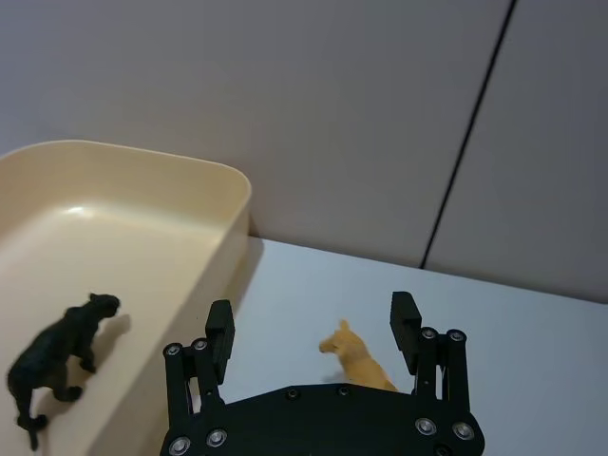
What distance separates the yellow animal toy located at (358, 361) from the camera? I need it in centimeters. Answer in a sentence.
The yellow animal toy located at (358, 361) is at a depth of 22.8 centimeters.
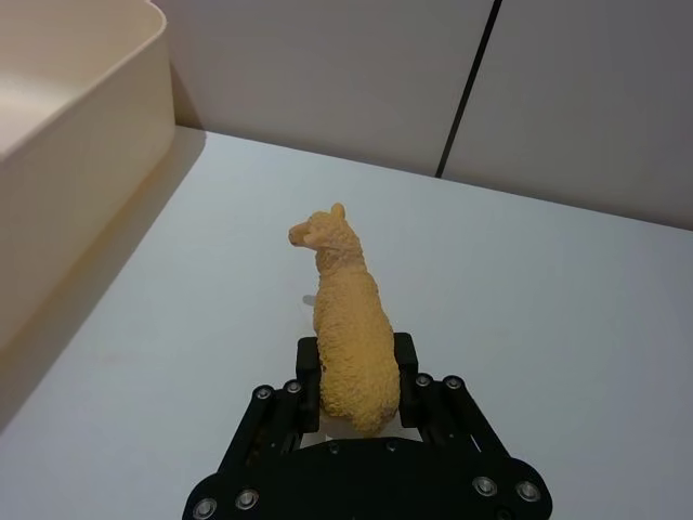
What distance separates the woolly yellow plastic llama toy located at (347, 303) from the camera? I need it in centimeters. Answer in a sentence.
The woolly yellow plastic llama toy located at (347, 303) is at a depth of 15.9 centimeters.
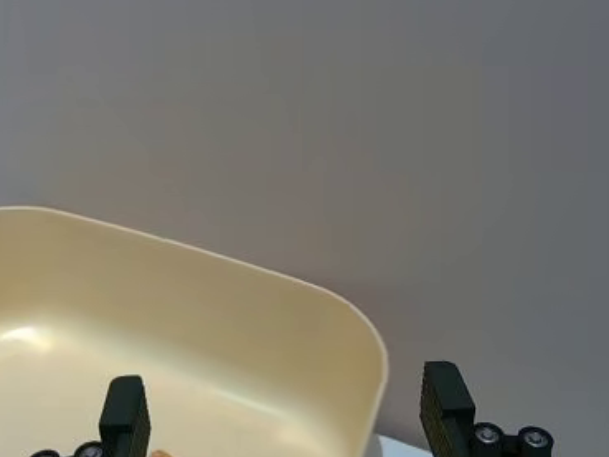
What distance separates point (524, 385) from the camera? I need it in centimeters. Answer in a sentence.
Point (524, 385) is at a depth of 27.9 centimeters.
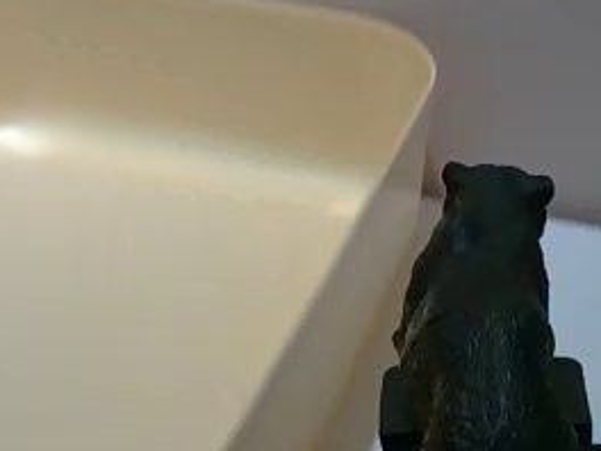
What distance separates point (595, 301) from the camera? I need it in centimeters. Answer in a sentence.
Point (595, 301) is at a depth of 33.6 centimeters.
